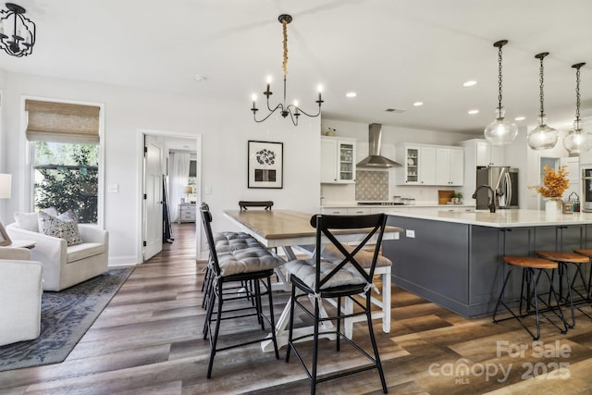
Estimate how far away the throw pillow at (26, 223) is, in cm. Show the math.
Opposite edges: (15, 221), (38, 221)
True span ≈ 26.3 cm
Span in the image = 38 − 15 = 23 px
Focal length ≈ 280 px
Distance = focal length × true span / span in the image = 280 × 26.3 / 23 = 320.2 cm
